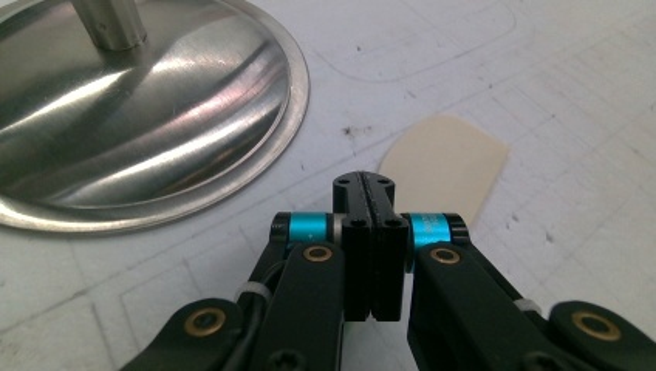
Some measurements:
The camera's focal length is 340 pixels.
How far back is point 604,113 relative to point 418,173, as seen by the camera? 38 millimeters
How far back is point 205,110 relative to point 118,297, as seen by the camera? 32 millimeters
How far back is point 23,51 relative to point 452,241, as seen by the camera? 46 millimeters
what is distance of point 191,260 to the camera 104 millimeters
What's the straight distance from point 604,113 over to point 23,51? 261 millimeters
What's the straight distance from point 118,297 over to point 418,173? 110 millimeters
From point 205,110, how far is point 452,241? 99 millimeters
